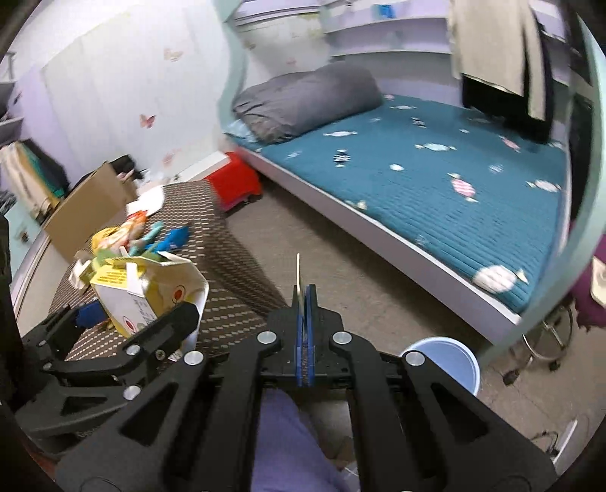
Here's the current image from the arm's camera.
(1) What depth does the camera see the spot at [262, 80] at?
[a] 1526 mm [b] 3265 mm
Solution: [a]
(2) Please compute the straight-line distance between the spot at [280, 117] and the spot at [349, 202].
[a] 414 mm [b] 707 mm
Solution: [b]
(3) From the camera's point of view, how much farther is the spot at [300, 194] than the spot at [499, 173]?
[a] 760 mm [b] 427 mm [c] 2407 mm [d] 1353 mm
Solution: [b]
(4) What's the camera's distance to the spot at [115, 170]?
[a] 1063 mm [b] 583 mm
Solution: [a]
